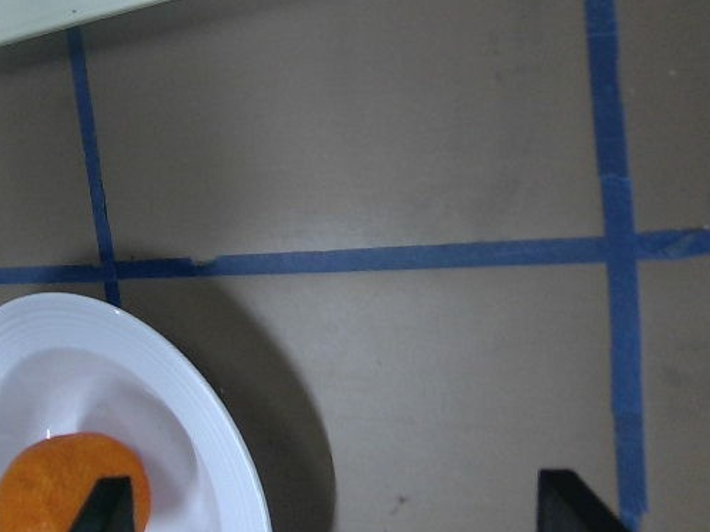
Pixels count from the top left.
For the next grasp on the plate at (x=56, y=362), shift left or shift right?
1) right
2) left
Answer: 2
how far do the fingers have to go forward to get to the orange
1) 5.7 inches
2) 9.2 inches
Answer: 1
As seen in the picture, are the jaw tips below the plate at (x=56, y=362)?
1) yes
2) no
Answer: 1
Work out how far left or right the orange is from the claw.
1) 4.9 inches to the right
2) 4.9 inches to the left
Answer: 2
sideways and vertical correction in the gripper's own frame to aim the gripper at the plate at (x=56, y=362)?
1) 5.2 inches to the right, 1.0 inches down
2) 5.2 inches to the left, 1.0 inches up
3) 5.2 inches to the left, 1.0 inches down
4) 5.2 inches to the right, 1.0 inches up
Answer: 3
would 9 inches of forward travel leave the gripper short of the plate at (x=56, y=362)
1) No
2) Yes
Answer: 1
